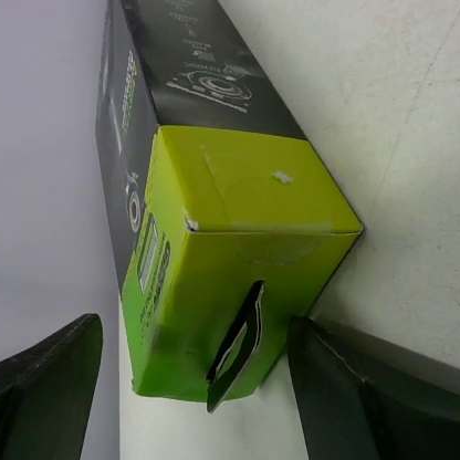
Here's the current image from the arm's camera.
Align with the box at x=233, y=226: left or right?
I'd say right.

